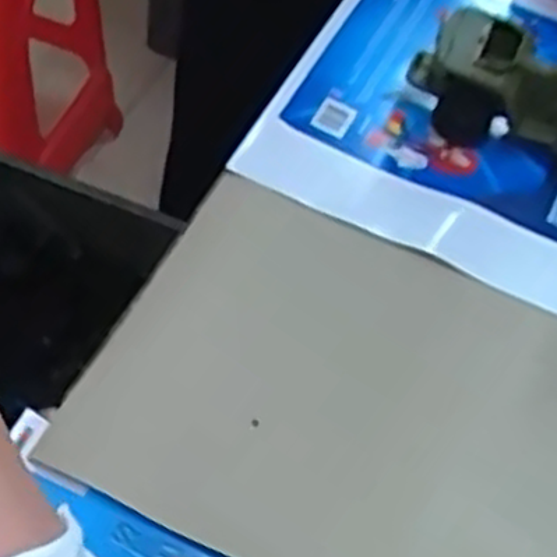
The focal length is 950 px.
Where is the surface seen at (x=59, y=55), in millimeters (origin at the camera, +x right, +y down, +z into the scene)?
(-371, -370, 1640)

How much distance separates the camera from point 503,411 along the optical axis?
2.193 ft

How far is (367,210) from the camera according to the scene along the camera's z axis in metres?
0.73

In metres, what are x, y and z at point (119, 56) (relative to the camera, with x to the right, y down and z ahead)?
(-0.307, -0.415, 1.868)

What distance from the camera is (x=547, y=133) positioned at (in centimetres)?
77.0

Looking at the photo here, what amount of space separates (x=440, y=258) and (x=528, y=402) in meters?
0.12

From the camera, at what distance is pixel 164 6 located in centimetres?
172.8

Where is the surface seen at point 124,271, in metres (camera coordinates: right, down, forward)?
(-0.198, -0.008, 1.219)

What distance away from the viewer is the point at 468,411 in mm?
669

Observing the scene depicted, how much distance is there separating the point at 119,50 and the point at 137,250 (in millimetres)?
768

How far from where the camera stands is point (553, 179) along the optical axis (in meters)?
0.79

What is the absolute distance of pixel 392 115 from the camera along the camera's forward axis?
0.80 meters

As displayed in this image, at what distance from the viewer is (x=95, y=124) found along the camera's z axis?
1.65m

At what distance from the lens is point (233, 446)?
679mm
